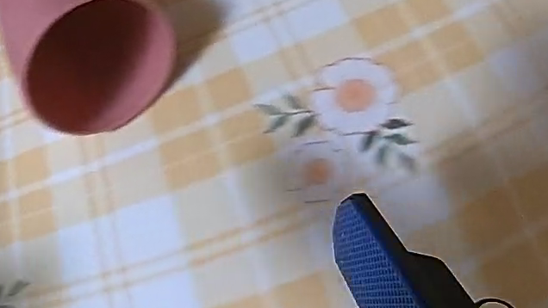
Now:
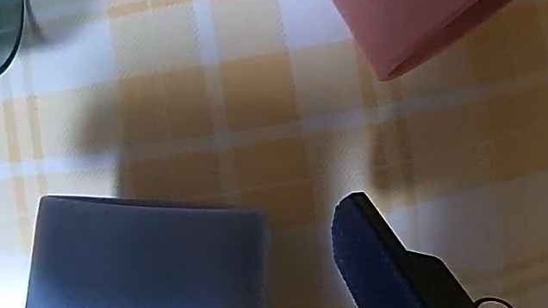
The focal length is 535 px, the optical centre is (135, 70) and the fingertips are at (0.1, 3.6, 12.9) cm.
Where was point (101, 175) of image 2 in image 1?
out of view
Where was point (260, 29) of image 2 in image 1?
[33, 137]
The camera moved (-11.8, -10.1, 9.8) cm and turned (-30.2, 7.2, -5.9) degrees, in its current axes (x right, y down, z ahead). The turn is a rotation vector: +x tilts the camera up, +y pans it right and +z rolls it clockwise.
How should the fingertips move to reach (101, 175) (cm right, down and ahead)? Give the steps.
Same point in image 1: out of view, so can't triangulate
Depth: about 15.3 cm
Right of the camera = (x - centre x) * depth / focal length = (101 - 135) * 15.3 / 535 = -1.0 cm
Down from the camera = (y - centre y) * depth / focal length = (175 - 70) * 15.3 / 535 = 3.0 cm
From the fingertips = (right, down, depth) - fingertips = (-1.0, 3.0, 15.3) - (0.1, 3.6, 12.9) = (-1.1, -0.6, 2.4) cm
If I closed now, would that point be between the fingertips? no
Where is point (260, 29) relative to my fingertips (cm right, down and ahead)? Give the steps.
Same point in image 1: (33, 137)
Lens distortion: small
Corrected for the turn = (33, 137) rotated by (30.2, -7.2, 5.9) degrees = (-44, -177)
Disparity in x = -44 - 260 = -304 px
Pixels from centre = -44 - 135 = -179 px
Depth = (focal length * move right - pixels from centre * move ahead) / disparity = (535 * (-11.8) - (-179) * 9.8) / (-304) = (-6313 - (-1754.2)) / (-304) = -4558.8 / (-304) = 15.0 cm
Right of the camera = (x - centre x) * depth / focal length = (260 - 135) * 15.0 / 535 = 3.5 cm
Down from the camera = (y - centre y) * depth / focal length = (29 - 70) * 15.0 / 535 = -1.1 cm
From the fingertips = (right, down, depth) - fingertips = (3.5, -1.1, 15.0) - (0.1, 3.6, 12.9) = (3.4, -4.7, 2.1) cm
If I closed now, would that point be between the fingertips? no
